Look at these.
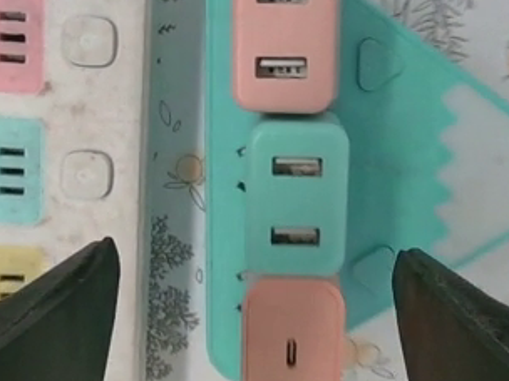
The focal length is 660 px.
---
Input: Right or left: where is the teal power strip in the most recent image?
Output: Right
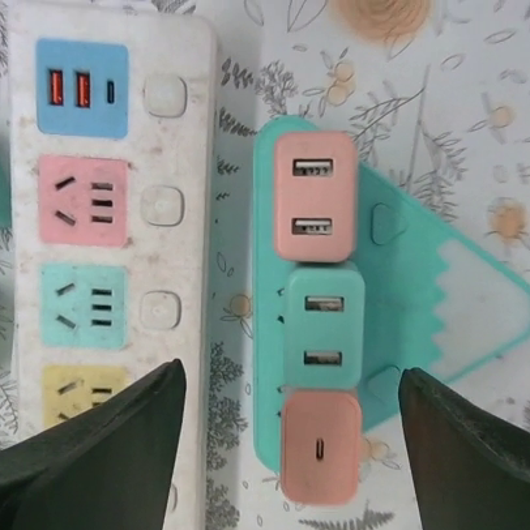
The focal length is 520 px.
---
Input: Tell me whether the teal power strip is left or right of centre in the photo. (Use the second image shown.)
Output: Right
